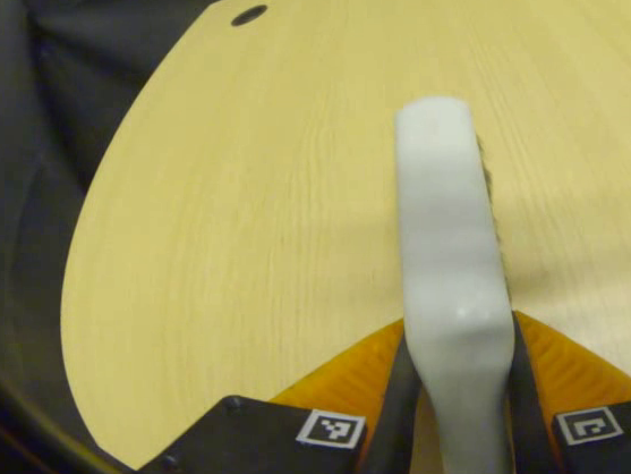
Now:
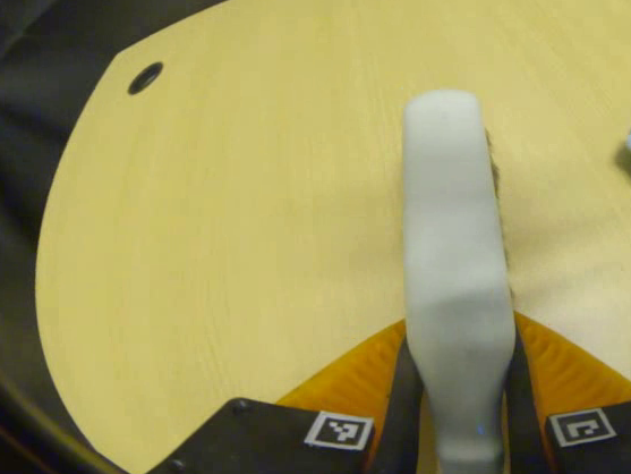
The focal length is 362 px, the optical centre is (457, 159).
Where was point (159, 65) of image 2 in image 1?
[261, 8]
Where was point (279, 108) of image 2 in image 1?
[388, 27]
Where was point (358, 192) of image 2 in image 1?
[455, 70]
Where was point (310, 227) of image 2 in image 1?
[417, 89]
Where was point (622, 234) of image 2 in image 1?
out of view
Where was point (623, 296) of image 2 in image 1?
out of view
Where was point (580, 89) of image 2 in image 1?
[614, 25]
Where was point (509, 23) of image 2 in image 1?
out of view
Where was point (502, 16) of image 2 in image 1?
out of view
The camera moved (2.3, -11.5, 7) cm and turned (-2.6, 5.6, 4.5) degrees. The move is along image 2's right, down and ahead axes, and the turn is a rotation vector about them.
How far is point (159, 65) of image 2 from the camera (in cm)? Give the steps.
Match in image 1: (261, 8)
Lens distortion: too large to triangulate
Depth by eye ≈ 32.8 cm
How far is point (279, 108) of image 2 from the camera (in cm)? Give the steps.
Match in image 1: (388, 27)
Lens distortion: too large to triangulate
Depth by eye ≈ 25.4 cm
